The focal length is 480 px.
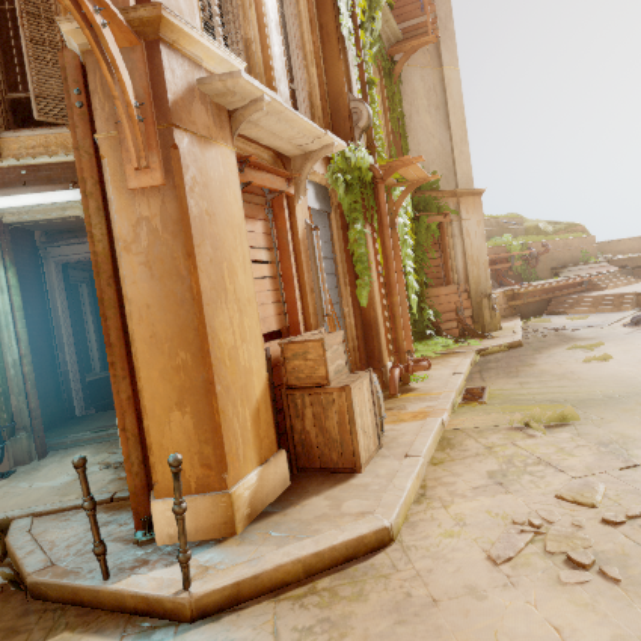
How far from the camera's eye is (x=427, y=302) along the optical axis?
14.3m

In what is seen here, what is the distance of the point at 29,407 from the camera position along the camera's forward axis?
7.62 m

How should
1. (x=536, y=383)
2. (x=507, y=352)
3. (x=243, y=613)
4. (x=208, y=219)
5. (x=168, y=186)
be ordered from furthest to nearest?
(x=507, y=352) → (x=536, y=383) → (x=208, y=219) → (x=168, y=186) → (x=243, y=613)

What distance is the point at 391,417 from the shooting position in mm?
7322

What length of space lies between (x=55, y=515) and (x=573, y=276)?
23272 mm

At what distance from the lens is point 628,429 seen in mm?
5890

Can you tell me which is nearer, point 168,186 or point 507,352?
point 168,186

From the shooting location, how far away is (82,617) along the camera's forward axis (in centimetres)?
374

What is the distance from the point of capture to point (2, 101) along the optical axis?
296 inches

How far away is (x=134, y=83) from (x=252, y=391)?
9.74 feet

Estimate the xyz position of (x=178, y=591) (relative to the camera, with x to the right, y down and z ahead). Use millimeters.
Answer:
(-1024, 1966, 3558)

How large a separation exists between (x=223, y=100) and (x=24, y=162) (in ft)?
13.4

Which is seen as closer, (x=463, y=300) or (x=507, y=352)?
(x=507, y=352)

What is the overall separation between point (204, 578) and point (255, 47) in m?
6.59

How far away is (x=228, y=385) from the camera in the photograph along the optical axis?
4.51 meters

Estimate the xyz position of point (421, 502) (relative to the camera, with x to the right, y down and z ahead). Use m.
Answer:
(1.00, 1.79, 4.75)

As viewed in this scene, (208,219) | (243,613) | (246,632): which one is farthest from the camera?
(208,219)

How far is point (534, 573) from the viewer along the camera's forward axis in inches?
135

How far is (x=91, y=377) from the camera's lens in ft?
43.6

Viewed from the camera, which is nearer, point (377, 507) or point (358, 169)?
point (377, 507)

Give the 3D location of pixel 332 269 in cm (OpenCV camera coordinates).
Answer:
(23, -95, 885)

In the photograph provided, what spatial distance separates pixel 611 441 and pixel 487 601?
3325 millimetres

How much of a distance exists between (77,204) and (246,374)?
15.3 feet
